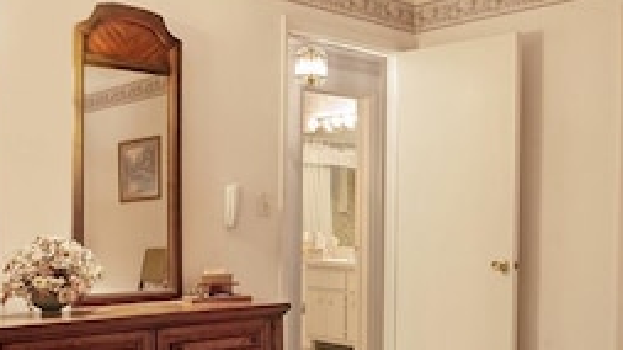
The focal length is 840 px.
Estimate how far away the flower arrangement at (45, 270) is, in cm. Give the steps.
Opposite edges: (2, 275), (101, 275)
Physical size ~ 36.3 cm
Apparent size = 101 - 2 = 99 px
Depth = focal length * physical size / apparent size = 840 * 36.3 / 99 = 308.0 cm
